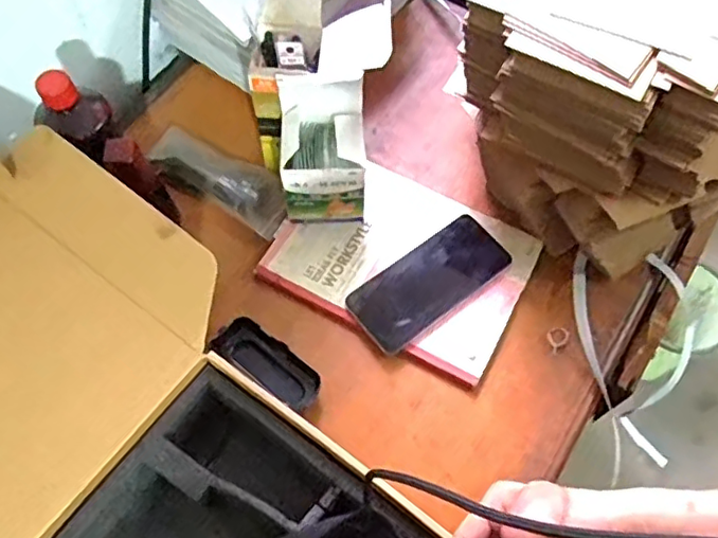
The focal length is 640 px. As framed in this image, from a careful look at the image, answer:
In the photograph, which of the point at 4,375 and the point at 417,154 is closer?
the point at 4,375

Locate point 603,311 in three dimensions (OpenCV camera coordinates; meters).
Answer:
(0.250, 0.044, 0.651)

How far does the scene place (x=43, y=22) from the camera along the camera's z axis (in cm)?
65.5

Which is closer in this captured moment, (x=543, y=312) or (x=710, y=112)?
(x=710, y=112)

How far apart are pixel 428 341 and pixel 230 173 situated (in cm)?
28.6

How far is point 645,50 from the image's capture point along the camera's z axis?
496 mm

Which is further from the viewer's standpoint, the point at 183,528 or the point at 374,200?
the point at 374,200

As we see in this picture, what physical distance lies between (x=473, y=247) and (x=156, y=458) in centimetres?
36.1

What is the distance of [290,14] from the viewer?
1.985 feet

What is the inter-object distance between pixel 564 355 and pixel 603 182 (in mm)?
172

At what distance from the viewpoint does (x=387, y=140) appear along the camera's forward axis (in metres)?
0.751

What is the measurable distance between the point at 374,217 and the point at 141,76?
357mm

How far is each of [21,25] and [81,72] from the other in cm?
8.1

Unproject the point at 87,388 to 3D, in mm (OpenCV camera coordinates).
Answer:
(-227, 100, 532)

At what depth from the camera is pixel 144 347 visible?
532 mm

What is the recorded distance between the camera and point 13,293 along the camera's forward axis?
21.37 inches

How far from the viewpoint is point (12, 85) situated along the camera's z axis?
2.114 feet

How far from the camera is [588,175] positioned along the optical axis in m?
0.570

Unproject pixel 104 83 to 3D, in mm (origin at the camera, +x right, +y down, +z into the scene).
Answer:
(-301, -219, 750)

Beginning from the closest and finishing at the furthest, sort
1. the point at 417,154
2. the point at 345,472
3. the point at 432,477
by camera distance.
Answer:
the point at 345,472
the point at 432,477
the point at 417,154

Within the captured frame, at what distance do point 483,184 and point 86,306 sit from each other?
1.414 ft

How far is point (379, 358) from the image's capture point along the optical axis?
0.619 m

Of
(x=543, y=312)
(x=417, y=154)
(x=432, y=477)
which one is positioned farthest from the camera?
(x=417, y=154)
